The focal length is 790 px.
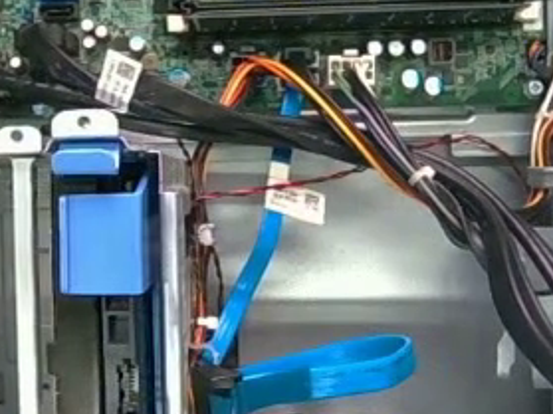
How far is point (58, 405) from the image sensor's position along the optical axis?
0.208m

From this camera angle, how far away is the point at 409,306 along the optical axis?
36.6 centimetres

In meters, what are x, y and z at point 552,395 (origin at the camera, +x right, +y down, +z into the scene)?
(0.122, 0.084, 0.366)

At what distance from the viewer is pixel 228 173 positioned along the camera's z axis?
30.9cm

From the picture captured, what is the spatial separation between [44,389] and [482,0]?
9.35 inches

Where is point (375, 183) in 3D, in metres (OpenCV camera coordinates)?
(0.044, -0.011, 0.364)

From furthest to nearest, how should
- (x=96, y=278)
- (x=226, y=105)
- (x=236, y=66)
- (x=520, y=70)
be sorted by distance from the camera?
1. (x=520, y=70)
2. (x=236, y=66)
3. (x=226, y=105)
4. (x=96, y=278)

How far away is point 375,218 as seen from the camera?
1.196 ft

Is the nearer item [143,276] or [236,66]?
[143,276]

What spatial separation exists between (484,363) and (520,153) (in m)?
0.096

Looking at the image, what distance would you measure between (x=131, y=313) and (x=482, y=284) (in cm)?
20.6

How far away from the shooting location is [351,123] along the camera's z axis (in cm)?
29.0

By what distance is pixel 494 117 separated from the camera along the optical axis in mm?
355

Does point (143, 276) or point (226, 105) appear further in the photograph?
point (226, 105)

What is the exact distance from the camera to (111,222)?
20.2 cm

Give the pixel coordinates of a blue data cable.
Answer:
(288, 369)

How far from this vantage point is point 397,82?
34.4 cm
